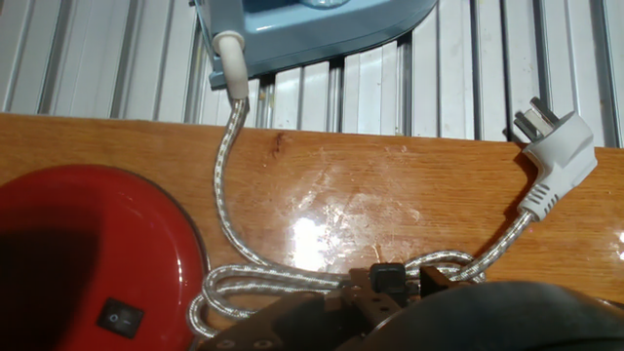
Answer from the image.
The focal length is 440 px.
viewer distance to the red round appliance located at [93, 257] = 22.8 cm
